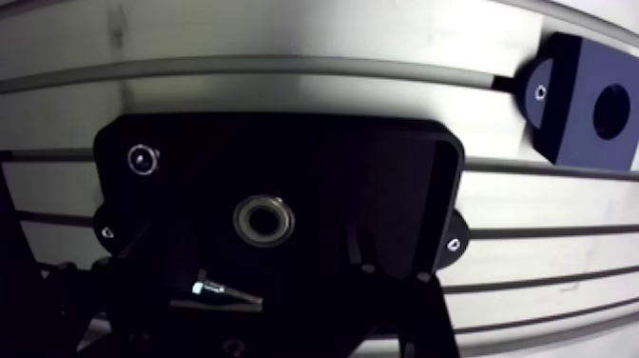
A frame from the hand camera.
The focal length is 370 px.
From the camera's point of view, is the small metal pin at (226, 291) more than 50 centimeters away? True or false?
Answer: false
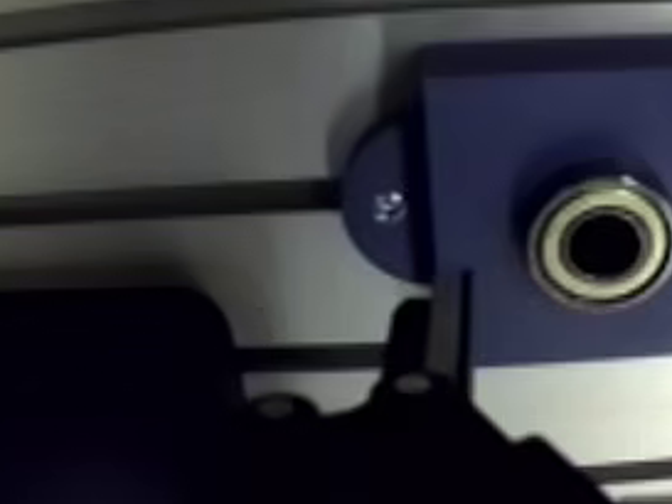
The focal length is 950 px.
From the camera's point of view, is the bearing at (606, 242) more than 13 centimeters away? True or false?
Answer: true
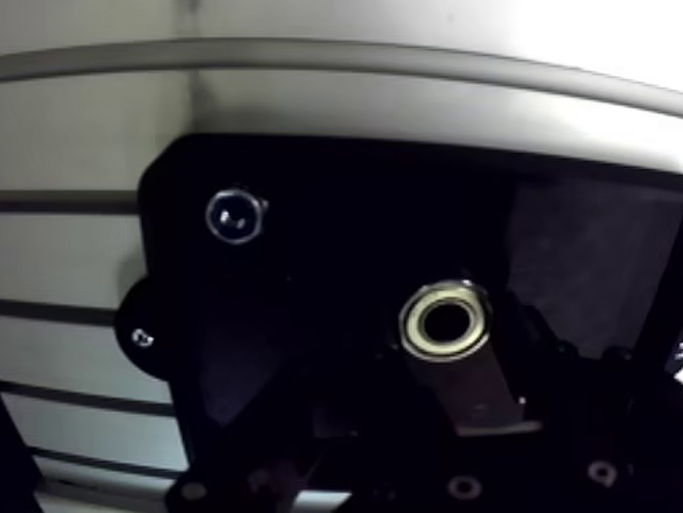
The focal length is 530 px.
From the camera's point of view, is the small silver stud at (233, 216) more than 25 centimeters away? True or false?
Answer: false
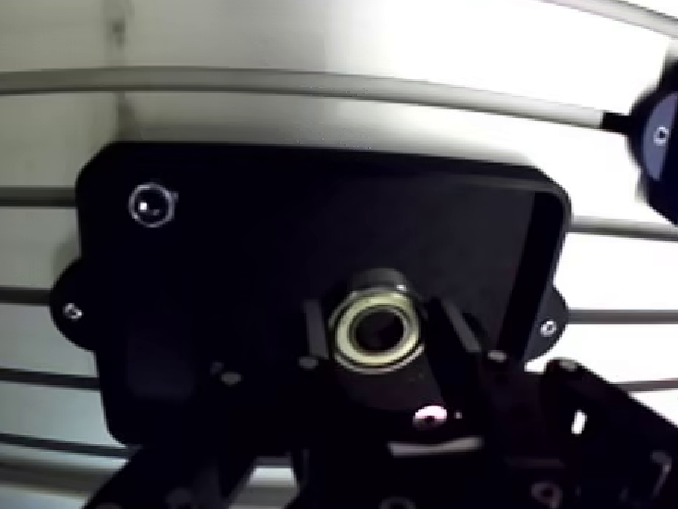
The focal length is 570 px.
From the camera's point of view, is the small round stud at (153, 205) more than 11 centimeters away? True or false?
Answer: true
